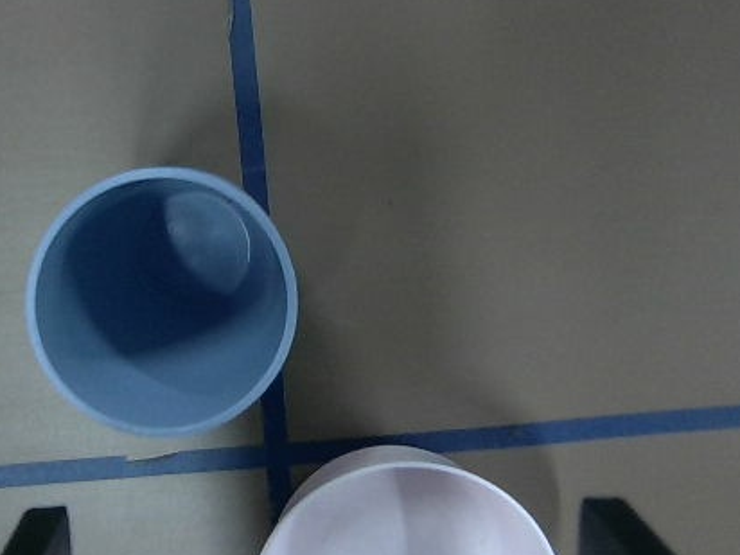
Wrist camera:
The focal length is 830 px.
The alignment correction needed for the blue cup @ (164, 286) in the end effector's frame is 49 mm to the left and 13 mm up.
The axial distance from the jaws to the blue cup @ (164, 286) is 178 mm.
